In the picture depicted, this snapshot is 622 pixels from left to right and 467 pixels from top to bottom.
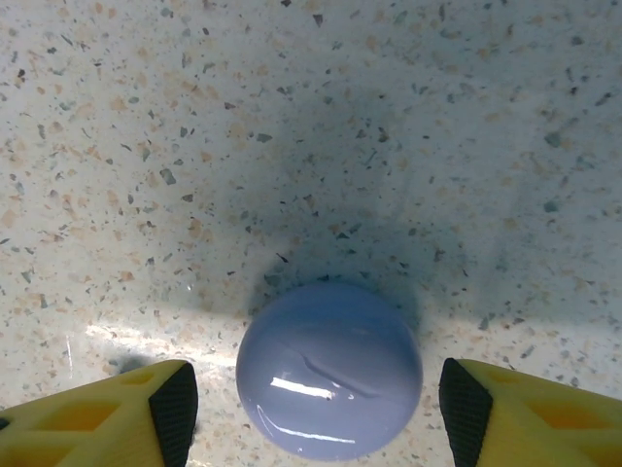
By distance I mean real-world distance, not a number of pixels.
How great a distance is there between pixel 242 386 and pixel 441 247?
6.5 cm

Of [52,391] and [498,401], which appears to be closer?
[498,401]

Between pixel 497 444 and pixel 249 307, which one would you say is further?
pixel 249 307

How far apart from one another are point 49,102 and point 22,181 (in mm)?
24

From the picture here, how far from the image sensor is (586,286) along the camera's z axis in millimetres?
105

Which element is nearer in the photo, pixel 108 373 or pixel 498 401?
pixel 498 401

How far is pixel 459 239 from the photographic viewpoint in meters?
0.103

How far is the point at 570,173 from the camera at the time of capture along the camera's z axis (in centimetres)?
9.8

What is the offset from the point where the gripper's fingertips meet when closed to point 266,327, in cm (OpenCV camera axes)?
(-1.3, -1.2, 0.2)

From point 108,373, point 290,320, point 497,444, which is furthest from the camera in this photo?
point 108,373

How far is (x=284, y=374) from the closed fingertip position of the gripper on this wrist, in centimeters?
0.8

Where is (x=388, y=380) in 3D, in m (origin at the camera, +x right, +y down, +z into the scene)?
(0.018, 0.035, 0.092)

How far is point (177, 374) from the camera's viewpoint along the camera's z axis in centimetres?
8.1

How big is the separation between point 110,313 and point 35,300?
0.92 inches

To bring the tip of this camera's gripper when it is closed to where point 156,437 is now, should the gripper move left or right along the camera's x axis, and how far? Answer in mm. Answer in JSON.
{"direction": "left", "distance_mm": 31}

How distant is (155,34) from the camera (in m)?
0.094

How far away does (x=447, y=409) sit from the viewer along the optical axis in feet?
0.291

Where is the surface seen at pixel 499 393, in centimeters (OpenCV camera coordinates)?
(3.4, 2.9, 6.9)

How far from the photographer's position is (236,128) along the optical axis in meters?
0.099

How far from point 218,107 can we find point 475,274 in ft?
0.271

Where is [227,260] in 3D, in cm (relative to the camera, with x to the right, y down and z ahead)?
(-2.4, 0.6, 10.8)

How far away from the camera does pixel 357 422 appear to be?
0.315ft

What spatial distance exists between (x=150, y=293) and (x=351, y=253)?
0.060 metres

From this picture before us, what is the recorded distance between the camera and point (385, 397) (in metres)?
0.093

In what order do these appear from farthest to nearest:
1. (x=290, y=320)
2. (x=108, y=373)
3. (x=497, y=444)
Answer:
(x=108, y=373) → (x=290, y=320) → (x=497, y=444)

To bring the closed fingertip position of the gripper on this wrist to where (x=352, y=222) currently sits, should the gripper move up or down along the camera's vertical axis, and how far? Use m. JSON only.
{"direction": "up", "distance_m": 0.039}

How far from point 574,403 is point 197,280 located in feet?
0.302
